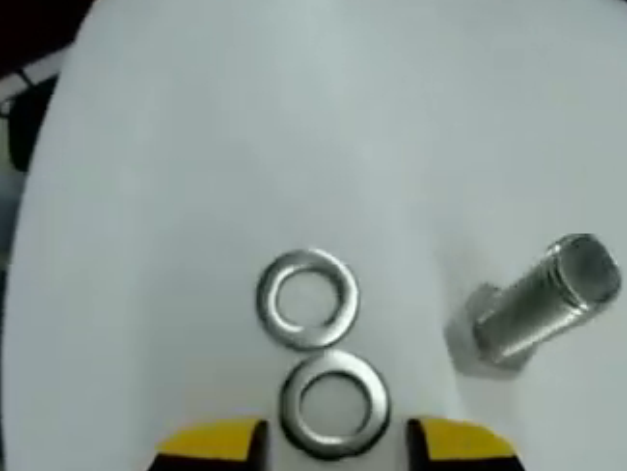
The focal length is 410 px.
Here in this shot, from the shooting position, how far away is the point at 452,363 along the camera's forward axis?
5.07 inches

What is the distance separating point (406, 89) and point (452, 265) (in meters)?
0.090

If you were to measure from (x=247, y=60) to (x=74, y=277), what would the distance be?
0.135 m

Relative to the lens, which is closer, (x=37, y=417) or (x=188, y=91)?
(x=37, y=417)

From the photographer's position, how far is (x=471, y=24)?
0.679 feet

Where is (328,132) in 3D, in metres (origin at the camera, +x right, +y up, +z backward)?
(0.007, 0.045, -0.173)

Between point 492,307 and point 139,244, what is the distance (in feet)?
0.431

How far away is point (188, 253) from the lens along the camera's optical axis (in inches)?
5.99

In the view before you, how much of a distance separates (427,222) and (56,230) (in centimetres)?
16.1

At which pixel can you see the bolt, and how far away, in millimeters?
[543,302], 79 millimeters

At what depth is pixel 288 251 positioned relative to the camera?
15.0cm

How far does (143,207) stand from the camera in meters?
0.162

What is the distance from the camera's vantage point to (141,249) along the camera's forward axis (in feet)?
0.505

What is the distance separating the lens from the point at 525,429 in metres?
0.116

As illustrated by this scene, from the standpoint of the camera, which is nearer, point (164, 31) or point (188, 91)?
point (188, 91)

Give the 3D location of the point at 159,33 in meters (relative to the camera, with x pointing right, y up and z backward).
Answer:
(-0.095, 0.124, -0.217)

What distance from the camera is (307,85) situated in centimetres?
18.7

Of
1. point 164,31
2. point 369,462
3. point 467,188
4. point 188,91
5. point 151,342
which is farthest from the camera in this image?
point 164,31
